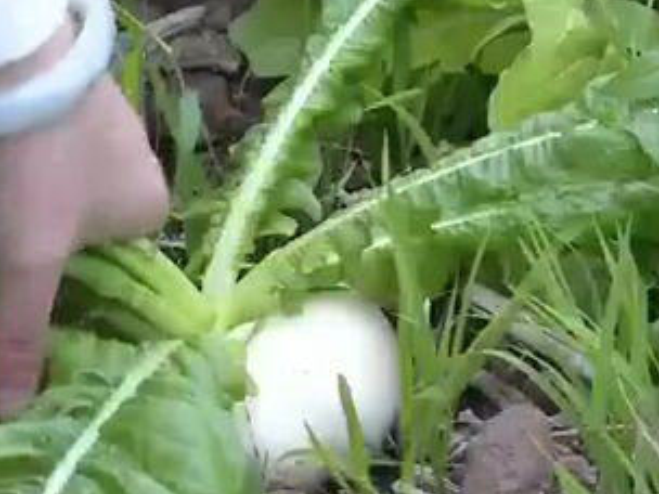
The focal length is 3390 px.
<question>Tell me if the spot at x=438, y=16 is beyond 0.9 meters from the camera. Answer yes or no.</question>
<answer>Yes.</answer>
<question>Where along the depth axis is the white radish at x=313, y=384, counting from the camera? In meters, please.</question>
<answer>1.38 meters.</answer>
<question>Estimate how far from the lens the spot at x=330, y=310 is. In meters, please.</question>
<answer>1.41 meters.</answer>
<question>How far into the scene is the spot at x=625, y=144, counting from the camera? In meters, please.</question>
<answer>1.44 meters.</answer>
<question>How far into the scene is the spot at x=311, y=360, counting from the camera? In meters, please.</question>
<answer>1.38 meters.</answer>
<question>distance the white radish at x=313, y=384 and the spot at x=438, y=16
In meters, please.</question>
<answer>0.24 meters.</answer>
